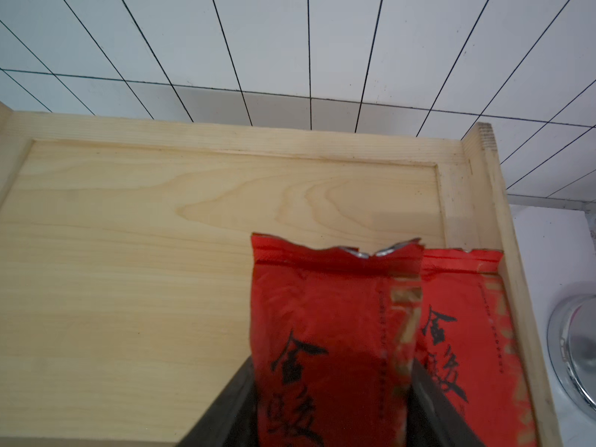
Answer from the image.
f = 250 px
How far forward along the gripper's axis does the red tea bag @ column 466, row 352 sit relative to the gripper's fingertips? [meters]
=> Approximately 0.009 m.
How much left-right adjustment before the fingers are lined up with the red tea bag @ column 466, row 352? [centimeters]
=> 5.6 cm right, roughly.
